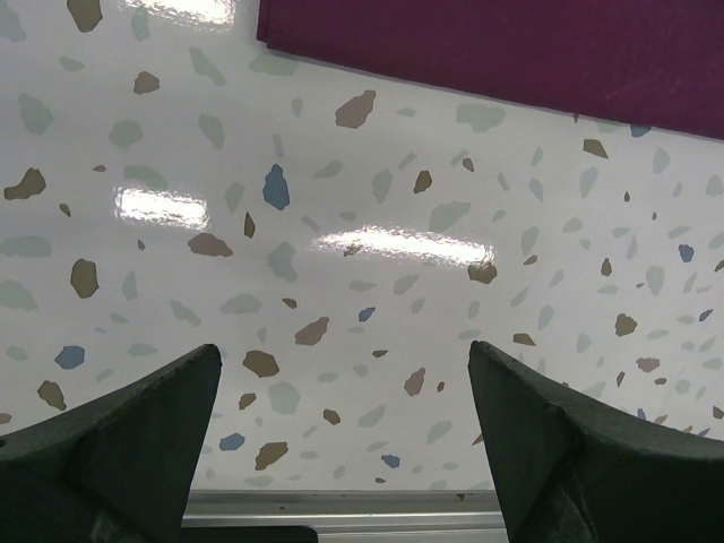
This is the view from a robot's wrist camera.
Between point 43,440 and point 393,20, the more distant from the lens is point 393,20.
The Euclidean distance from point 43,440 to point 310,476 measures 9 inches.
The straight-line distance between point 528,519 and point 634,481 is 2 inches.
